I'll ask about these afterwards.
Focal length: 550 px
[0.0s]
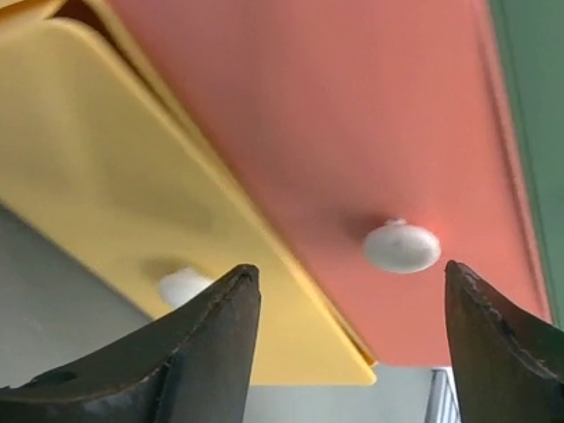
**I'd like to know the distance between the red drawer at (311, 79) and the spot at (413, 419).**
Around 49.0 centimetres.

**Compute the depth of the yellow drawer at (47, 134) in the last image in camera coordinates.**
Around 13.8 centimetres.

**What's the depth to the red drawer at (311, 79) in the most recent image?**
Around 11.6 centimetres.

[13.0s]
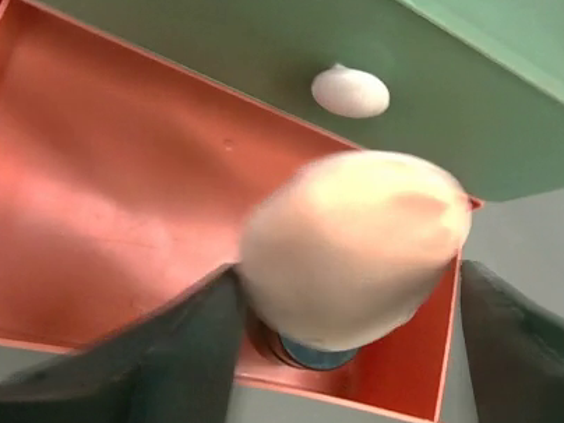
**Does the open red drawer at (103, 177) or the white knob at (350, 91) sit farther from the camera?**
The open red drawer.

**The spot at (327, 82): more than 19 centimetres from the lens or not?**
No.

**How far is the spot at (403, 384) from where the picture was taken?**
Around 22.5 centimetres.

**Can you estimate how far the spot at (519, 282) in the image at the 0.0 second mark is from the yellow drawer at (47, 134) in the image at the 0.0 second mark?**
Around 13.6 centimetres.

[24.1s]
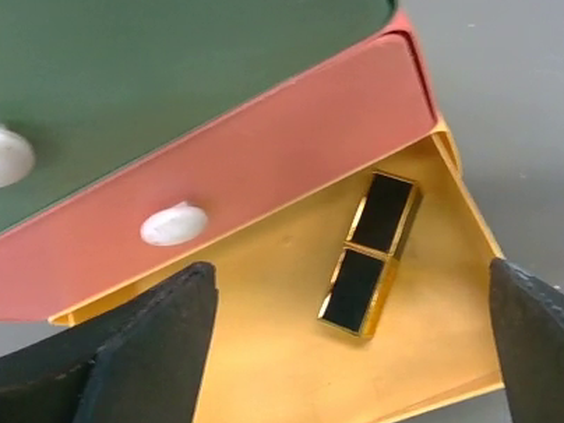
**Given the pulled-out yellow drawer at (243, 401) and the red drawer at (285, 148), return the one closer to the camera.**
The red drawer.

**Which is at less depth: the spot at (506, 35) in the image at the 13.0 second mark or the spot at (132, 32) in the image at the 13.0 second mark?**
The spot at (506, 35) in the image at the 13.0 second mark.

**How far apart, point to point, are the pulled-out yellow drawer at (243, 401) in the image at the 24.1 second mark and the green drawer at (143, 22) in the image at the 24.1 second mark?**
Around 21.6 centimetres.

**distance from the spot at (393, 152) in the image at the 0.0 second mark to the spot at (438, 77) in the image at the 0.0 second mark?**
Around 2.4 centimetres.

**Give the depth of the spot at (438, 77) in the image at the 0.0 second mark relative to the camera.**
Around 10.8 centimetres.

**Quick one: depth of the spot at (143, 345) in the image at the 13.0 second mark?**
Around 9.2 centimetres.

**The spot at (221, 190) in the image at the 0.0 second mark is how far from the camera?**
Around 14.5 centimetres.

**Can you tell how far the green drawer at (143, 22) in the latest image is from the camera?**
Around 10.2 centimetres.

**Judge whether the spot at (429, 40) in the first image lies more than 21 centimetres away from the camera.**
No.

